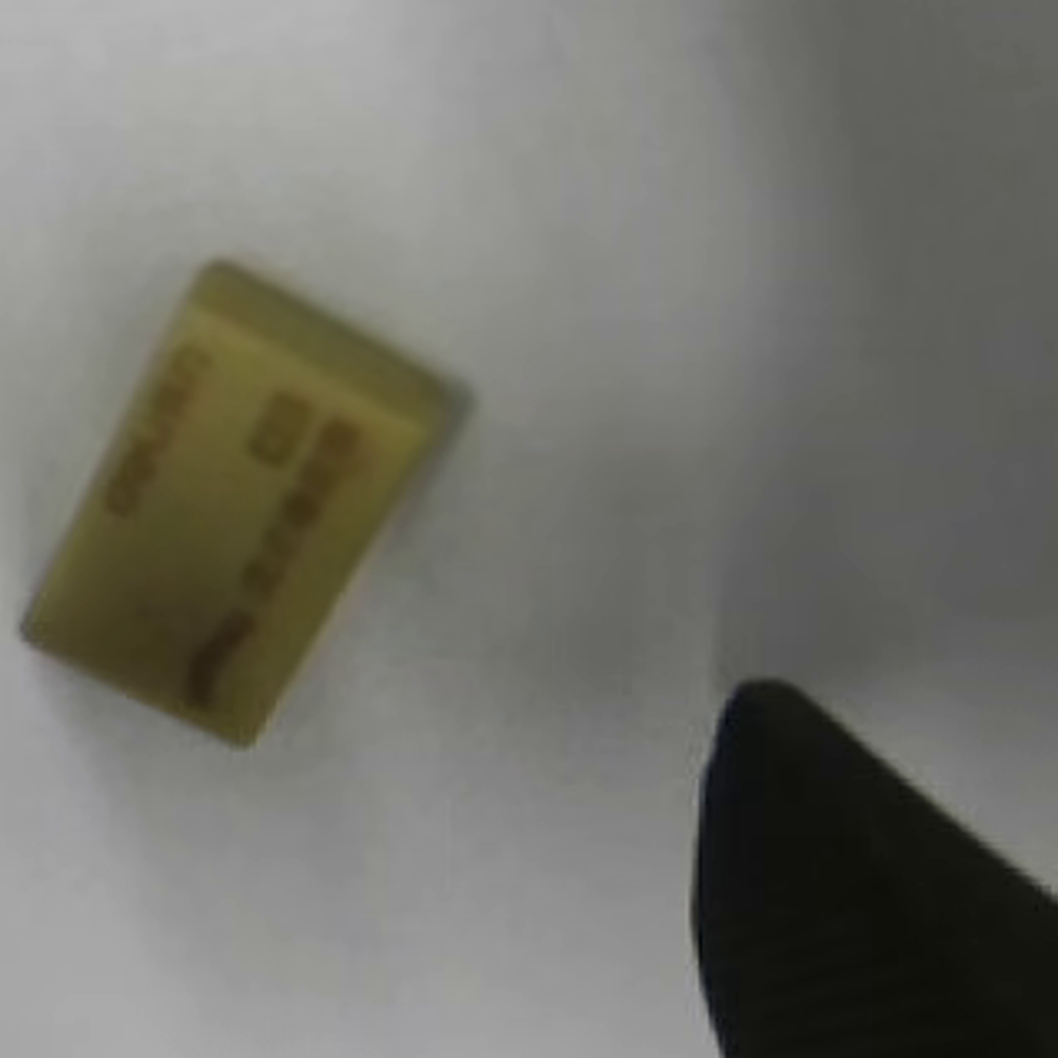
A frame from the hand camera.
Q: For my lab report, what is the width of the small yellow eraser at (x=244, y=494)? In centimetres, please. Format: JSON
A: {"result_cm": 2.0}
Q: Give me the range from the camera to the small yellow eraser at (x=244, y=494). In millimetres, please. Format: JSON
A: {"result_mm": 118}
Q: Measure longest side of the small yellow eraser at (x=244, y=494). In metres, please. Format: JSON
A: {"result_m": 0.033}
